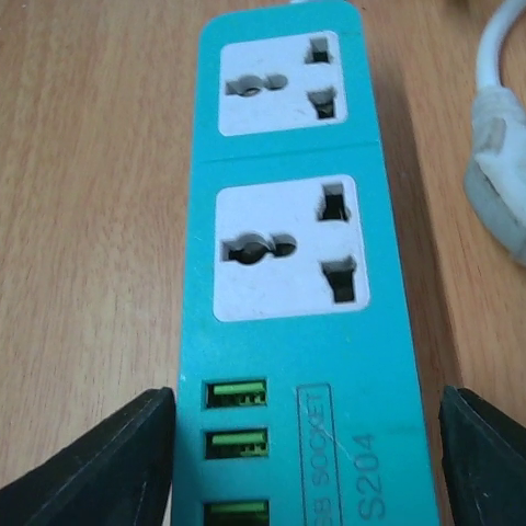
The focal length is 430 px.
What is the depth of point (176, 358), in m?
0.12
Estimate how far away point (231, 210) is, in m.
0.10
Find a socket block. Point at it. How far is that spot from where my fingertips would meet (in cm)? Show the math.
Where the fingertips would meet: pixel (307, 412), depth ≈ 9.5 cm
Socket block: pixel (301, 422), depth ≈ 8.3 cm
Ahead = object depth - fingertip depth = 8.3 - 9.5 = -1.2 cm
Right of the fingertips ≈ -0.1 cm
Down from the fingertips ≈ -0.3 cm
Distance = sqrt(ahead^2 + right^2 + down^2) = sqrt((-1.2)^2 + (-0.1)^2 + (-0.3)^2) = 1.2 cm
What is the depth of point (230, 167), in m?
0.11
